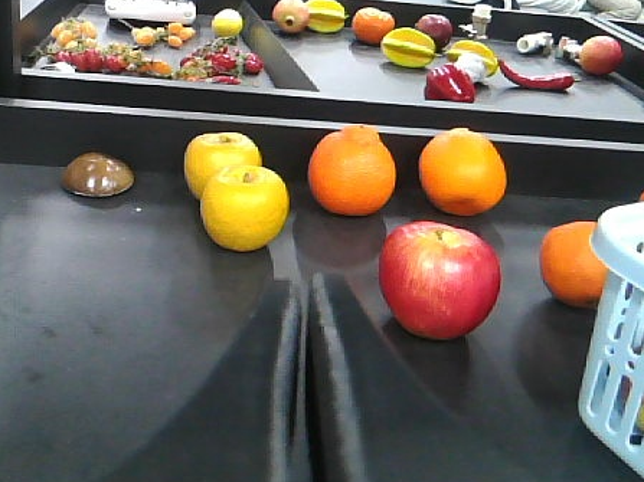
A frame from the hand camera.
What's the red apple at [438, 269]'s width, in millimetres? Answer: 95 millimetres
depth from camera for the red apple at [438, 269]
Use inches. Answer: 22 inches
